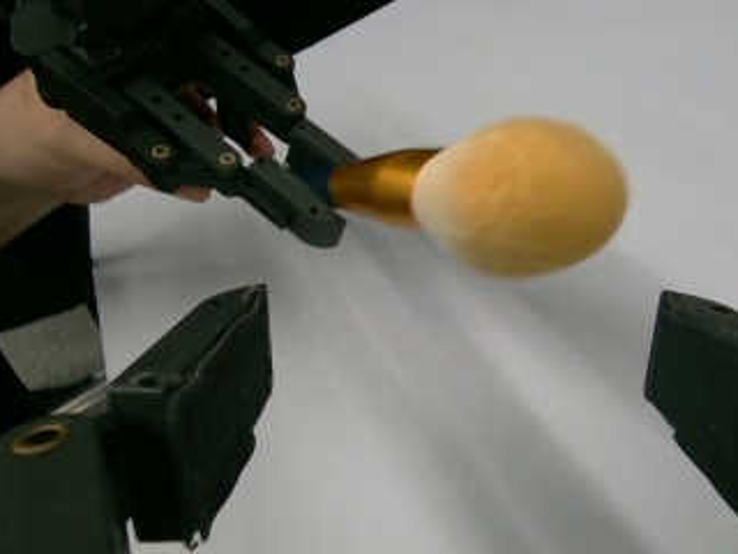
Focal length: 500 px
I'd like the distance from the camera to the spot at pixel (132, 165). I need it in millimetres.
Approx. 191 millimeters
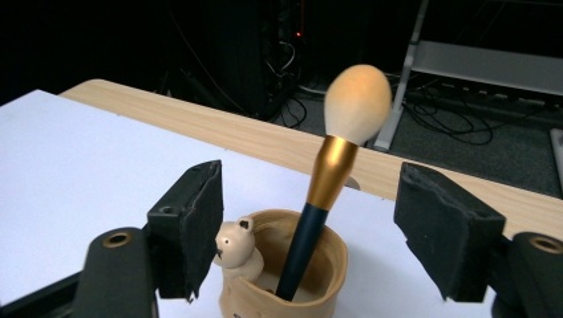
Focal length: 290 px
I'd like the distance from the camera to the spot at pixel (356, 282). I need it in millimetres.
Approx. 239 millimeters
